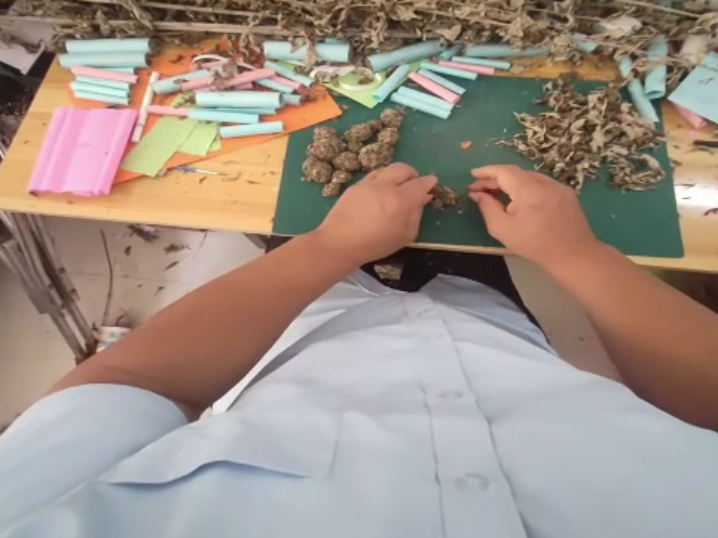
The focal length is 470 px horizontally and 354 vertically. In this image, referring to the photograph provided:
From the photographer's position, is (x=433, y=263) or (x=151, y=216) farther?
(x=433, y=263)

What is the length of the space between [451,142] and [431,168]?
5.5 cm

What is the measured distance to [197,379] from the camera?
1.255 feet

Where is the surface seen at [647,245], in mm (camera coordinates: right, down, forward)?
(315, -37, 526)

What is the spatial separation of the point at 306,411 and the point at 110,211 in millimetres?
401

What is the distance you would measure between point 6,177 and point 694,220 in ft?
2.598

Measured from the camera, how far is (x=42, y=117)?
21.24 inches

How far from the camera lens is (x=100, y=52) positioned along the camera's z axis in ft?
1.756

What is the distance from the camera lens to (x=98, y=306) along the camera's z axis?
1.227 metres

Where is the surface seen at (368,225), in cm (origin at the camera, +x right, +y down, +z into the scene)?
(0.8, -5.6, 43.7)

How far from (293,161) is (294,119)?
6.9cm

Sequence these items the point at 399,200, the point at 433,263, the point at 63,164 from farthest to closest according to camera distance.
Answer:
the point at 433,263 → the point at 63,164 → the point at 399,200

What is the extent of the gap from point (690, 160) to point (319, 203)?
0.442 m

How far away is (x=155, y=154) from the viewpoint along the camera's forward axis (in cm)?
52.9

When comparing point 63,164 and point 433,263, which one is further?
point 433,263

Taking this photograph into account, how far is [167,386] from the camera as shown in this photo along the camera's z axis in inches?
14.48

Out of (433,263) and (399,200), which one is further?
(433,263)

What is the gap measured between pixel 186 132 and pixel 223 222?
15.9 centimetres

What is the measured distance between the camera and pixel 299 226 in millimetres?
511

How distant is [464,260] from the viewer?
0.668m

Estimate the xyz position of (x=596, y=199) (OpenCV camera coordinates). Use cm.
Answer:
(26.9, -10.7, 53.5)

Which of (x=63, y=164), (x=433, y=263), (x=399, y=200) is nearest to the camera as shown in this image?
(x=399, y=200)

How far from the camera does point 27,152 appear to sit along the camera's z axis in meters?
0.530
